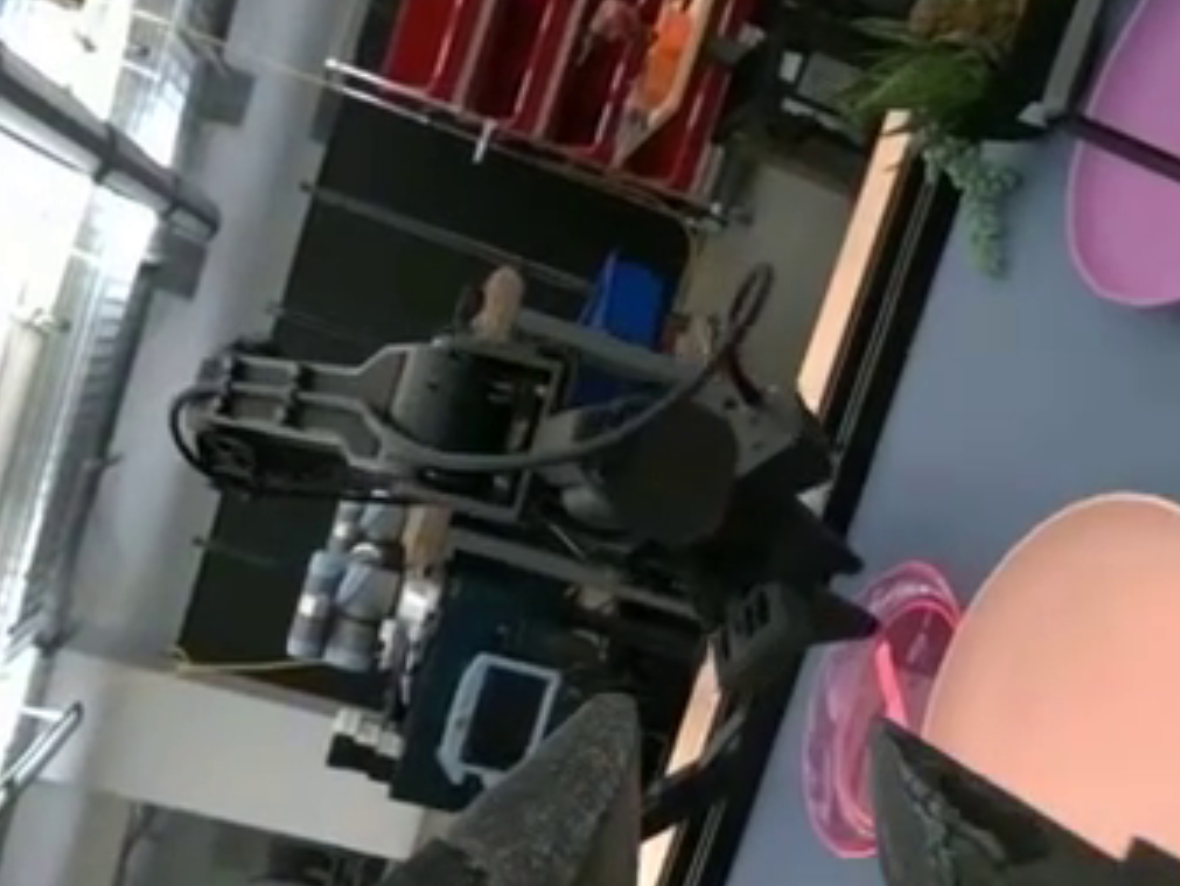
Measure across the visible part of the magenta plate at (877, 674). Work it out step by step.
Actual span: about 16.1 cm
Edge pixels: (817, 835), (920, 563)
Apparent span = sqrt((920 - 817)^2 + (835 - 563)^2) = 291 px
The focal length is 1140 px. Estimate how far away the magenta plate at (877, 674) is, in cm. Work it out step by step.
Distance from the camera = focal length * actual span / apparent span = 1140 * 16.1 / 291 = 63.1 cm
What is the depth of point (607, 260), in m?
3.931
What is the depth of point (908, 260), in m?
0.723
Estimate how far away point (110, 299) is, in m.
3.895
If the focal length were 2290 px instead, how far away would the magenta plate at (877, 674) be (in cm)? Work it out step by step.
Distance from the camera = focal length * actual span / apparent span = 2290 * 16.1 / 291 = 126.7 cm
